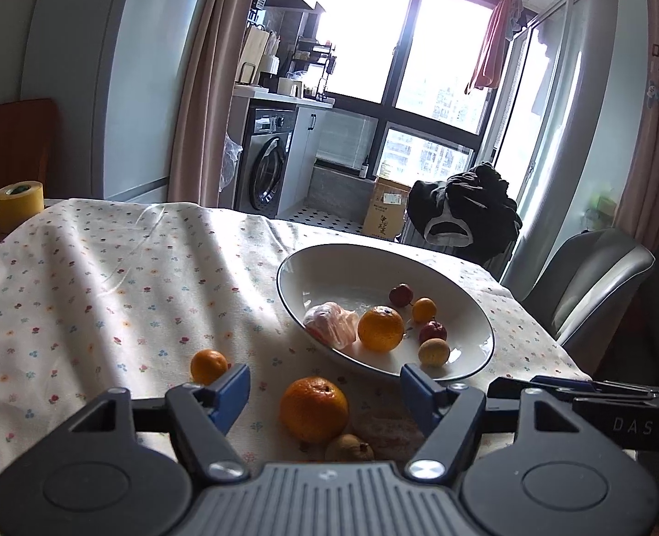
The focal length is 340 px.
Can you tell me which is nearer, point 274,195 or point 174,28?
point 174,28

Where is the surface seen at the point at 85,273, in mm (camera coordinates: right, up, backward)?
(-220, -2, -254)

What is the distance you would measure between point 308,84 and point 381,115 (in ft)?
2.061

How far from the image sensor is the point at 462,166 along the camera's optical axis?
2.566 m

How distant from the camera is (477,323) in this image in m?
0.310

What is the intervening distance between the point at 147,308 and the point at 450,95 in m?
2.736

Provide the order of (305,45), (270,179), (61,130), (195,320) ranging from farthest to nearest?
(305,45) > (270,179) > (61,130) > (195,320)

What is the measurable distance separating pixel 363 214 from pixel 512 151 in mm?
1312

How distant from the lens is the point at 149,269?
31.3cm

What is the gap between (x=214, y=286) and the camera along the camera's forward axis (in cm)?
30.7

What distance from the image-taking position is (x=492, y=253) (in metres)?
1.136

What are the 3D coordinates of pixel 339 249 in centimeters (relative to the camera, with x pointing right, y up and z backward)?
(1.1, 2.0, -37.0)

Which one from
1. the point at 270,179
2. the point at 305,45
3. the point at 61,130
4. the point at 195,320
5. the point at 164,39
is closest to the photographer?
the point at 195,320

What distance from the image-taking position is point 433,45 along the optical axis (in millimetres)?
2190

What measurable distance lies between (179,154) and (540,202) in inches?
52.05

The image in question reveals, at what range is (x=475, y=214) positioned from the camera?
112.0 centimetres

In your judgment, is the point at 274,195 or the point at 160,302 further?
the point at 274,195

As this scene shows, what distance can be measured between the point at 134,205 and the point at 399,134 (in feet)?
8.359

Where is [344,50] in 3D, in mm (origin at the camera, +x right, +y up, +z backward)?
(132, 1821, -2442)

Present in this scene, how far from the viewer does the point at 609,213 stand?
0.980 m

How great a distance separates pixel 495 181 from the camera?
1129mm

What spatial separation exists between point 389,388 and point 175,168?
1.096 metres
